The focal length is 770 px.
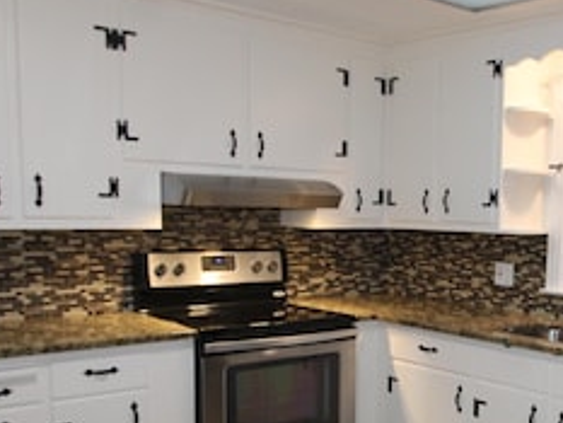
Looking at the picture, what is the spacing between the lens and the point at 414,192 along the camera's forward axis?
13.0 ft

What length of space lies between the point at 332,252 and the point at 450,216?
87cm

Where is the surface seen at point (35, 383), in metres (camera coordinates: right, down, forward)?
(-0.85, 0.62, 2.88)

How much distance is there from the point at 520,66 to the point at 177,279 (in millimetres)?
1865

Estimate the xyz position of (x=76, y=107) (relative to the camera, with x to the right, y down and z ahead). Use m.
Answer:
(-0.77, -0.39, 3.30)

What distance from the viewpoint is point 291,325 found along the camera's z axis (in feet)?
11.0

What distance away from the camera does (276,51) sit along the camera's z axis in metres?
3.81

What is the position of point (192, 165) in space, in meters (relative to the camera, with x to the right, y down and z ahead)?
(-0.37, -0.19, 3.56)

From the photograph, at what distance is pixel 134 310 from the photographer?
145 inches

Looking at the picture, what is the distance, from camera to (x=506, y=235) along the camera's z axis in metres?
3.87

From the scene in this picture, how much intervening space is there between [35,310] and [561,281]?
240 centimetres

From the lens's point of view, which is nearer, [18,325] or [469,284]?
[18,325]

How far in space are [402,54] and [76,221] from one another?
6.09 feet

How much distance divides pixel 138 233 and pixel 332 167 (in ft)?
3.23

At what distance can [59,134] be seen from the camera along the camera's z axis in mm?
3265

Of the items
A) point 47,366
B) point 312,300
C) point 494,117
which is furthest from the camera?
point 312,300

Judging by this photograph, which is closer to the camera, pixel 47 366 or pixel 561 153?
pixel 47 366

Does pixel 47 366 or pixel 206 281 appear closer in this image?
pixel 47 366

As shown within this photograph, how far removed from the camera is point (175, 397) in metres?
3.15

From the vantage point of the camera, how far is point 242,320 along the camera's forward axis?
3471mm

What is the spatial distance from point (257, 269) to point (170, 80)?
1.02 metres

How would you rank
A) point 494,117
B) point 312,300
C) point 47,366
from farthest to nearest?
1. point 312,300
2. point 494,117
3. point 47,366

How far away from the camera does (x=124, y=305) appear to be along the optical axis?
3.69 metres
